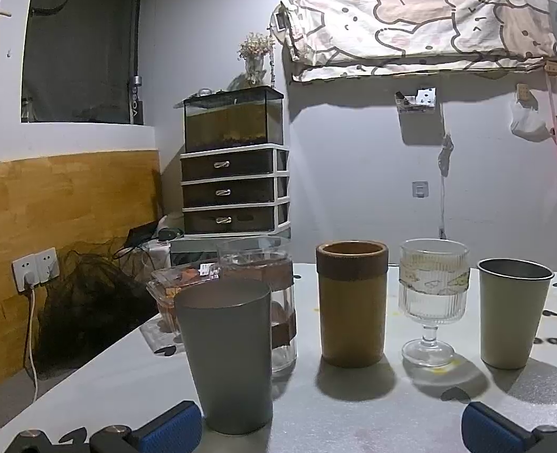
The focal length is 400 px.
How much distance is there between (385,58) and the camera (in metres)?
1.23

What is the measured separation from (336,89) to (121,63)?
0.88 m

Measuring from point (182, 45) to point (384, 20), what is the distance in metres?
0.79

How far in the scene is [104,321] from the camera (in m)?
0.94

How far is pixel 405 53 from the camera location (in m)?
1.20

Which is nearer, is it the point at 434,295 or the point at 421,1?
the point at 434,295

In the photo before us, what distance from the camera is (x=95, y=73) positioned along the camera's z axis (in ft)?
4.30

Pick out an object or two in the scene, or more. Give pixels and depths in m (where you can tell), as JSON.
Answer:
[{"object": "ribbed stemmed glass", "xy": [432, 299]}, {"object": "beige metal cup", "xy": [512, 311], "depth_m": 0.320}, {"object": "upright dark grey cup", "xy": [229, 358], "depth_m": 0.270}, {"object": "glass jar", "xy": [283, 299]}, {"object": "brown cup", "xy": [352, 304], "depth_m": 0.366}]

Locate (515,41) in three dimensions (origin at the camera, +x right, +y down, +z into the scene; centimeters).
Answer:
(76.1, -69.0, 107.3)

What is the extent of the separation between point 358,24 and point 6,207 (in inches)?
48.16

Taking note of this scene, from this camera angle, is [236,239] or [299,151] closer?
[236,239]

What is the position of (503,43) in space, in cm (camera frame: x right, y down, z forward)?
(71.9, -67.7, 108.9)

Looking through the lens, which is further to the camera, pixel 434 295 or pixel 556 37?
pixel 556 37

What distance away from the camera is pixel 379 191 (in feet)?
4.40

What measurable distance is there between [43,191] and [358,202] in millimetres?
1032

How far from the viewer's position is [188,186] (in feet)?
4.28

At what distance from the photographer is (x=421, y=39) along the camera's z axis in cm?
118.1

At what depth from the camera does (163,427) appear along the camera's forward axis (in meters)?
0.10
